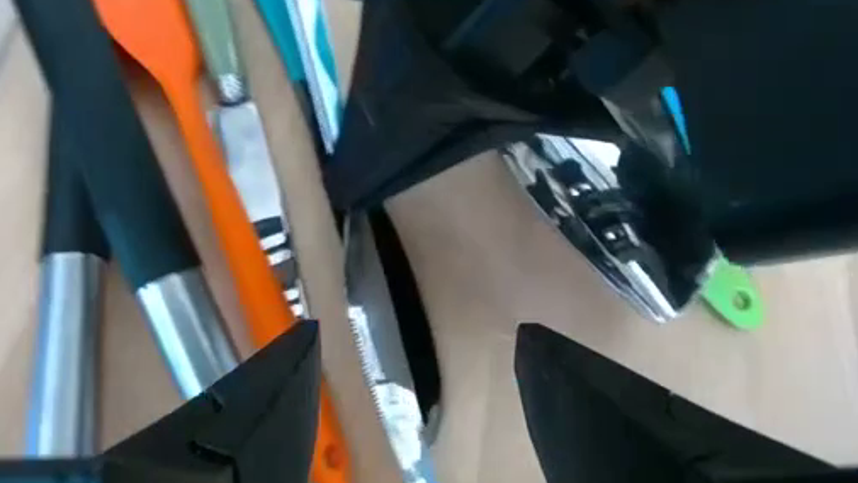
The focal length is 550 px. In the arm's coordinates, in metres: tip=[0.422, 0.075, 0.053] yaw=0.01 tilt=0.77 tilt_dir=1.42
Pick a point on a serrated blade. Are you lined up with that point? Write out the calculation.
Serrated blade: at (379, 383)
Going straight down, the gripper lands at: (376, 394)
Gap right in the picture ≈ 0.001 m
Gap up in the picture ≈ 0.003 m
Picture right, in the arm's axes = (cos(yaw), sin(yaw)) = (cos(0.01), sin(0.01)) = (1.000, 0.010)
Picture up, in the arm's axes = (-sin(yaw), cos(yaw)) = (-0.010, 1.000)
Move = gap right * picture right + gap up * picture up = 0.001 * (1.000, 0.010) + 0.003 * (-0.010, 1.000) = (0.001, 0.003) m
Goal = tip + move = (0.422, 0.075) + (0.001, 0.003) = (0.423, 0.078) m
Distance to move = sqrt(0.001^2 + 0.003^2) = 0.003 m
Lined up (within 0.02 m)? 0.003 < 0.02, so yes
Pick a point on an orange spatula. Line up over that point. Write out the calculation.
Orange spatula: at (199, 138)
Going straight down, the gripper lands at: (376, 394)
Gap right in the picture ≈ -0.061 m
Gap up in the picture ≈ 0.083 m
Picture right, in the arm's axes = (cos(yaw), sin(yaw)) = (cos(0.01), sin(0.01)) = (1.000, 0.010)
Picture up, in the arm's axes = (-sin(yaw), cos(yaw)) = (-0.010, 1.000)
Move = gap right * picture right + gap up * picture up = -0.061 * (1.000, 0.010) + 0.083 * (-0.010, 1.000) = (-0.062, 0.082) m
Goal = tip + move = (0.422, 0.075) + (-0.062, 0.082) = (0.360, 0.157) m
Distance to move = sqrt((-0.062)^2 + 0.082^2) = 0.103 m
Lined up to begin with (within 0.02 m)? 0.103 >= 0.02, so no
